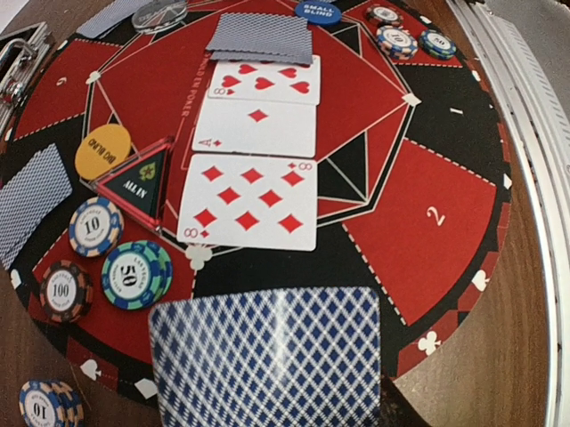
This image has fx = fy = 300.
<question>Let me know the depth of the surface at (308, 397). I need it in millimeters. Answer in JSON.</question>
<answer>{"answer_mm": 60}</answer>
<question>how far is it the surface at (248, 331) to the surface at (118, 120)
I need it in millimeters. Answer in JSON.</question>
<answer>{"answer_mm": 217}</answer>
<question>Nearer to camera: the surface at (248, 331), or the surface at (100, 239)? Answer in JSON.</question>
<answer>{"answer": "surface at (248, 331)"}</answer>
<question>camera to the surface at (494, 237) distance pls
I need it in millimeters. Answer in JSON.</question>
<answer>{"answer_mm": 190}</answer>
